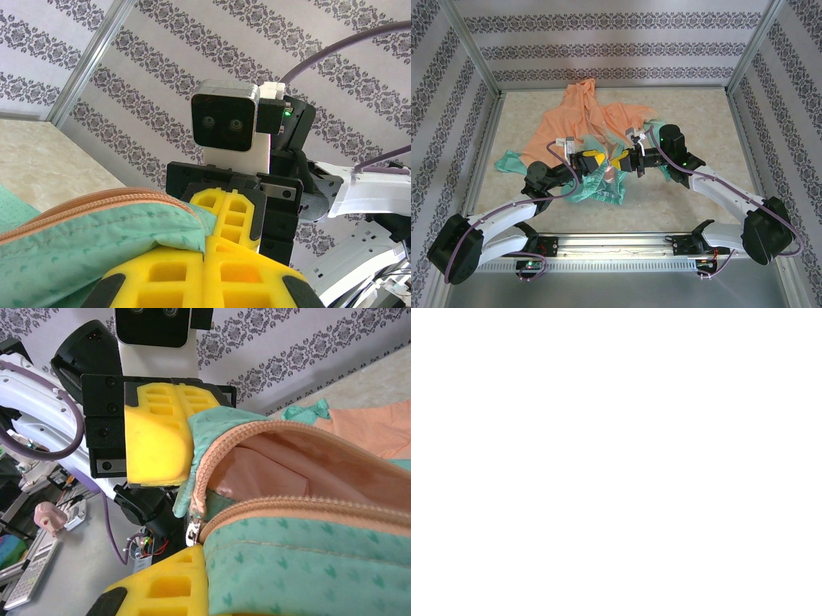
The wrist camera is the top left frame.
The depth of the surface at (376, 76) is 25.5 in.
As the crow flies, the surface at (249, 253) to the surface at (318, 287) is 15.6 in.
The photo places the surface at (200, 194) at a depth of 6.4 in.
From where the picture was taken, the surface at (318, 287) is about 15.3 in away.
When the surface at (335, 174) and the surface at (249, 253) are compared by distance to the camera, the closer is the surface at (249, 253).
